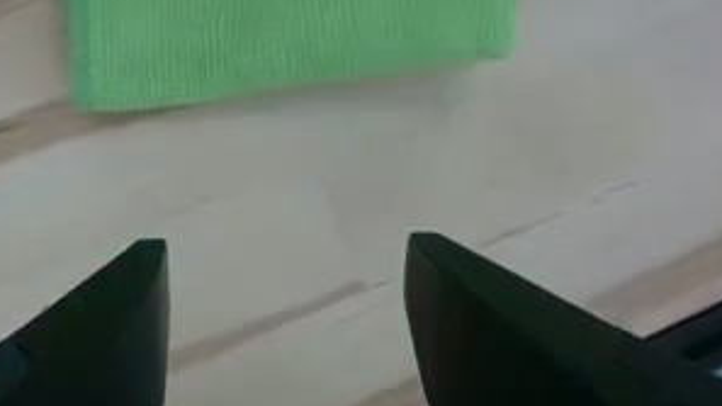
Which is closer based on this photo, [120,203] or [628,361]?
[628,361]

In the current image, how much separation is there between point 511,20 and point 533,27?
2.8 cm

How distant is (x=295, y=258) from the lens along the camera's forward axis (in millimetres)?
238

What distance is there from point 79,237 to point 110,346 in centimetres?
15.4

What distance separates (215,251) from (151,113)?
45mm

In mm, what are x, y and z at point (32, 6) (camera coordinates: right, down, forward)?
(-89, -53, 200)

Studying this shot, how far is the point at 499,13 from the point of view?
22.6 cm

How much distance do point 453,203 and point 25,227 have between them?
0.129 m

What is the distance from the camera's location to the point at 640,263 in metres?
0.280

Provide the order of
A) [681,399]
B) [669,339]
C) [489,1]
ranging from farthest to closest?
1. [669,339]
2. [489,1]
3. [681,399]

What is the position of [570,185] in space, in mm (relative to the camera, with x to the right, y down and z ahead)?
(64, -6, 267)

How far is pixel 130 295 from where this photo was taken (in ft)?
0.272

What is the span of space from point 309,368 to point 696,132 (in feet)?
0.485

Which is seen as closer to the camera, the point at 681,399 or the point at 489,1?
the point at 681,399

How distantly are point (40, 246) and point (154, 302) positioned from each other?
14.2 centimetres

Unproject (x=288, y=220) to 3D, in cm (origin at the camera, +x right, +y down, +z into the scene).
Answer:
(-2.2, 0.5, 23.6)

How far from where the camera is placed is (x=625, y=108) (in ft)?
0.882

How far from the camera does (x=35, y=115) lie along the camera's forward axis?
0.205 m

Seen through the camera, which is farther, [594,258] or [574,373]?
[594,258]

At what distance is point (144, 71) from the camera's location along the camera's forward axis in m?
0.192

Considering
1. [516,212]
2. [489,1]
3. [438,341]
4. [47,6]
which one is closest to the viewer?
[438,341]

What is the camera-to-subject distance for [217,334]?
0.234m

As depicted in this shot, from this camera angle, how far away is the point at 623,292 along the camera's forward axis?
0.280 m
